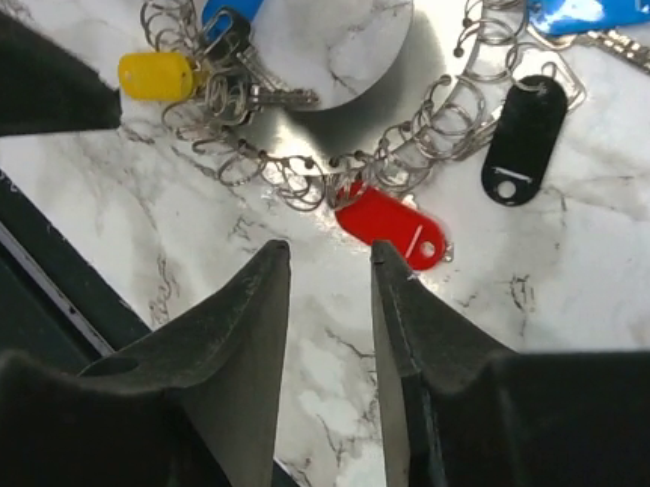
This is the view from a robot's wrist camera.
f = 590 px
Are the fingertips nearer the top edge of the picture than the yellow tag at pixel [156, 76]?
No.

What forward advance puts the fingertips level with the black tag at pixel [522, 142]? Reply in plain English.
7 cm in the pointing direction.

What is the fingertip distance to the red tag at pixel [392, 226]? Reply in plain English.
8 cm.

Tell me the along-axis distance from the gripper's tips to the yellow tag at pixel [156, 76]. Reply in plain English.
Approx. 12 cm.

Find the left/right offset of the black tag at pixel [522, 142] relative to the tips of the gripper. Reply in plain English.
Probably 7 cm right.

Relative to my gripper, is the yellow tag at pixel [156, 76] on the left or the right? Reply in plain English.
It's left for the yellow tag at pixel [156, 76].

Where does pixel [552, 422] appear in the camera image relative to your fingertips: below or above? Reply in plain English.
In the camera image, pixel [552, 422] is below the fingertips.

